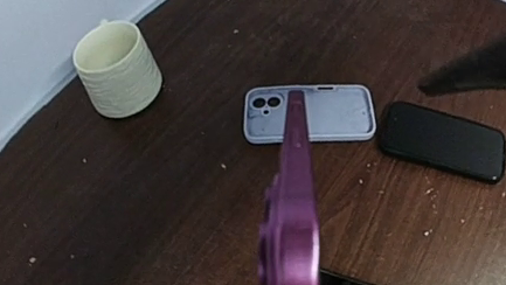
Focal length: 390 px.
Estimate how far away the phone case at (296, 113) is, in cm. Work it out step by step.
Physical size ≈ 15.4 cm
Opposite edges: (244, 115), (372, 112)
Size in the image = √((372 − 244)² + (115 − 112)²) = 128 px
Depth = focal length × physical size ÷ size in the image = 390 × 15.4 ÷ 128 = 46.9 cm
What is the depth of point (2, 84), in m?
0.45
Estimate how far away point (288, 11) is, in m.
0.59
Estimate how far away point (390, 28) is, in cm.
56.7
